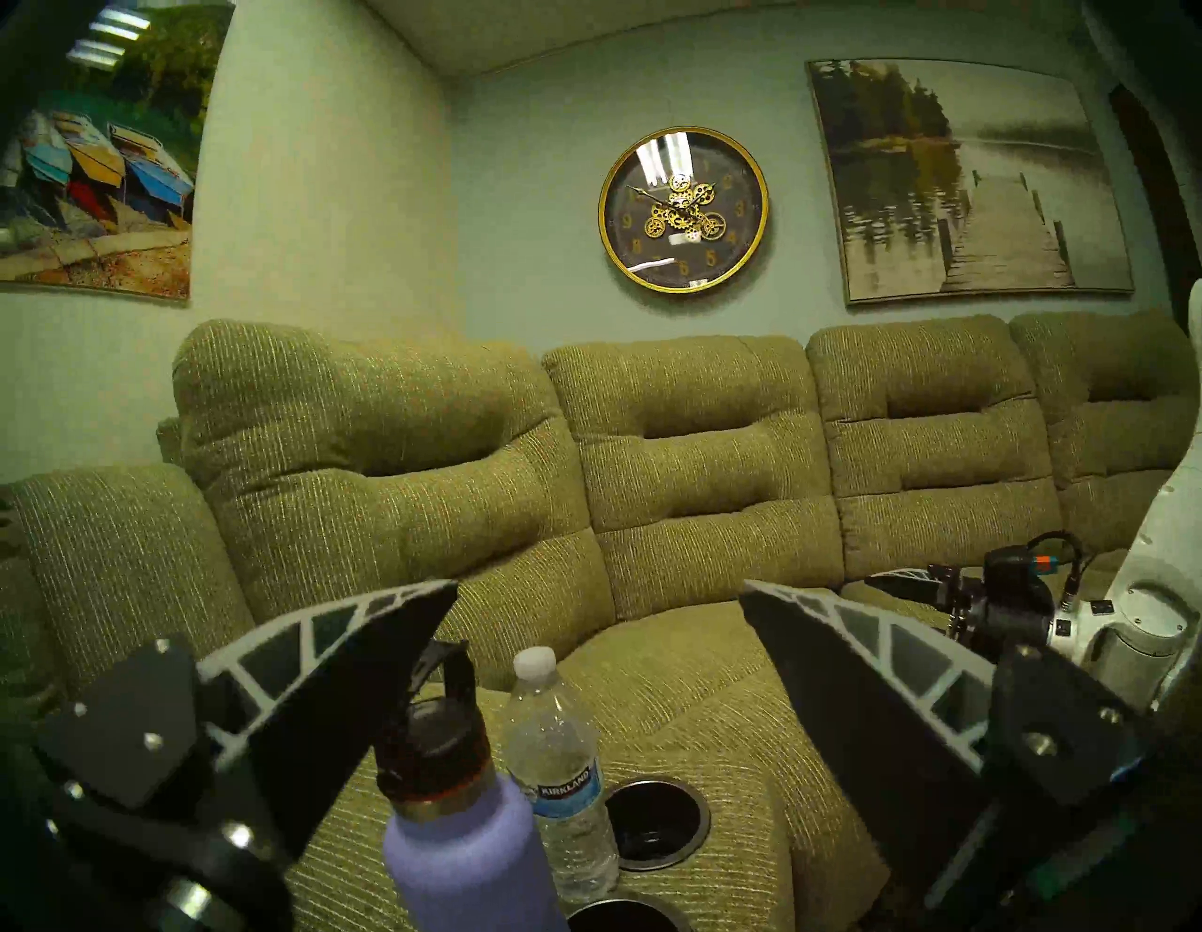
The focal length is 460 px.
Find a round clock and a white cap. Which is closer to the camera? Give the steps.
Round clock: at (682, 212), depth: about 154.6 cm
White cap: at (536, 661), depth: about 28.5 cm
Depths: 28.5 < 154.6
Closer to the camera: white cap
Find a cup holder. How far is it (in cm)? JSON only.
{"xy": [623, 911], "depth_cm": 27.6}
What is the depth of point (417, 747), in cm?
16.6
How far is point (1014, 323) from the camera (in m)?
1.073
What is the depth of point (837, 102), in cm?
133.5
